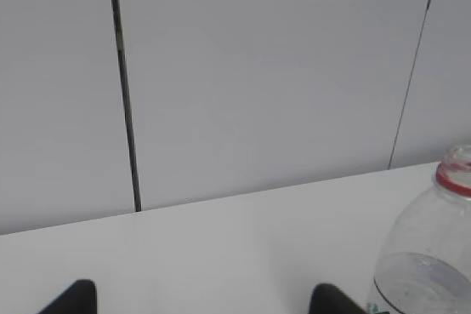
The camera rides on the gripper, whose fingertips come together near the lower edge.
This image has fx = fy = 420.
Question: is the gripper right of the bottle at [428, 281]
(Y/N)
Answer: N

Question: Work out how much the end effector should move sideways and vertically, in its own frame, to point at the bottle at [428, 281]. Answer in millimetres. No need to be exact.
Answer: 128mm right, 62mm down

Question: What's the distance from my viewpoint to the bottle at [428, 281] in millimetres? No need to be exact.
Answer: About 240mm

